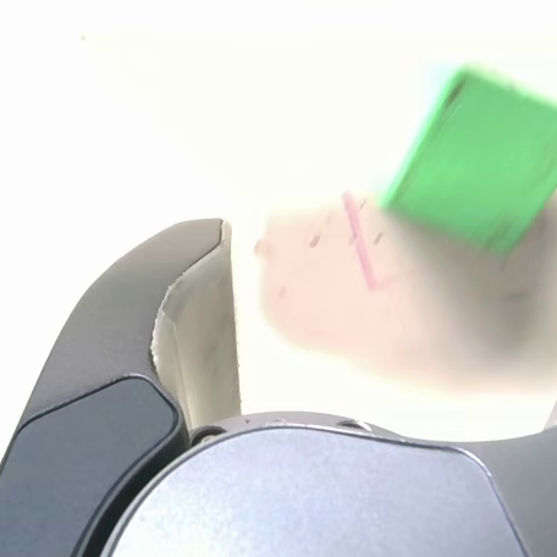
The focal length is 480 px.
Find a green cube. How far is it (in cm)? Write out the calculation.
Position in the image: (495, 150)
Opposite edges: (424, 127), (549, 197)
Size in the image = √((549 - 424)² + (197 - 127)²) = 143 px
Real size ≈ 4.0 cm
Depth = focal length · real size / size in the image = 480 · 4.0 / 143 = 13.4 cm
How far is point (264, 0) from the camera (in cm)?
15.2
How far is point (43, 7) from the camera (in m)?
0.165
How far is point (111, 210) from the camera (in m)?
0.193
